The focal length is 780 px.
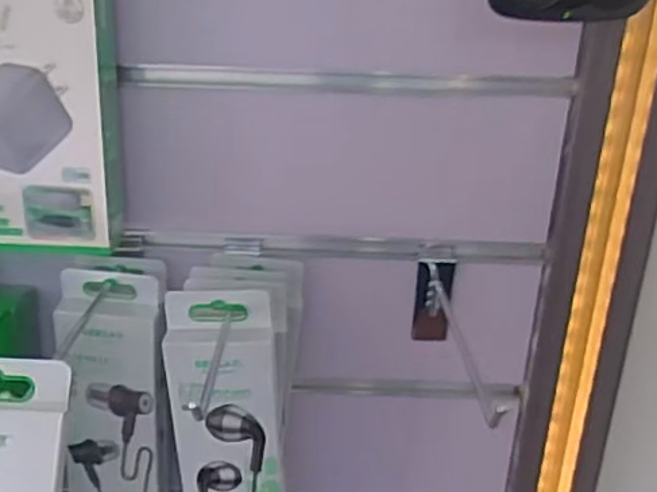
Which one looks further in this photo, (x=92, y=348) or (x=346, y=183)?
(x=346, y=183)

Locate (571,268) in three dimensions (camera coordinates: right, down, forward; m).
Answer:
(0.148, 0.015, 0.484)

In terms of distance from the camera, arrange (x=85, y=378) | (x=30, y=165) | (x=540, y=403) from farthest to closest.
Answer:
1. (x=540, y=403)
2. (x=85, y=378)
3. (x=30, y=165)

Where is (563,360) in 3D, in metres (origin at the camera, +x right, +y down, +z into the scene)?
(0.160, 0.079, 0.537)

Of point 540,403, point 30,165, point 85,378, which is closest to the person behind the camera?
point 30,165

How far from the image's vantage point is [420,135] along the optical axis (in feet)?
1.69

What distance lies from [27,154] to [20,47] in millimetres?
57

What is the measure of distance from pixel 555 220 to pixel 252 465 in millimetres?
236

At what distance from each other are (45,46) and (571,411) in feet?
1.35

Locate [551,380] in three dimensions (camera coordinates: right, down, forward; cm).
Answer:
(14.8, 9.1, 52.2)

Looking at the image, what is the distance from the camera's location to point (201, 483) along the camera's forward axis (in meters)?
0.46

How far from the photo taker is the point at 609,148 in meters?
0.48

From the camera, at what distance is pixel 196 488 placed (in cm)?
46.5

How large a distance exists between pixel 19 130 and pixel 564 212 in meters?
0.32

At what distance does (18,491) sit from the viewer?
0.28 m

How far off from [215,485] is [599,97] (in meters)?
0.32

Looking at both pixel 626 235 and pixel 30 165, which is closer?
pixel 30 165

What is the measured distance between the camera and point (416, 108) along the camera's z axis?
0.51 meters

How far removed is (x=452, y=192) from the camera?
0.52 metres

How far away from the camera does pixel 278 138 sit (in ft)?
1.76

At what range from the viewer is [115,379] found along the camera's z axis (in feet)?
1.55

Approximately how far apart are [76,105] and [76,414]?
19.7 cm

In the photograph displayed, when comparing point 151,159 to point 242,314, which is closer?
point 242,314
